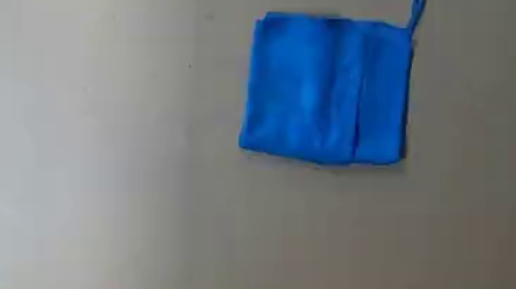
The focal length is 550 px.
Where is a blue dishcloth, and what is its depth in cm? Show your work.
Pixel: (329, 78)
Edges: (251, 57), (407, 78)
Apparent size = sqrt((407 - 251)**2 + (78 - 57)**2) = 157 px
Physical size ~ 16.7 cm
Depth = focal length * physical size / apparent size = 550 * 16.7 / 157 = 58.5 cm
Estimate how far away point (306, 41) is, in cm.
57.0
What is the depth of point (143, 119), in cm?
59.3
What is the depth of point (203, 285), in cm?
61.6
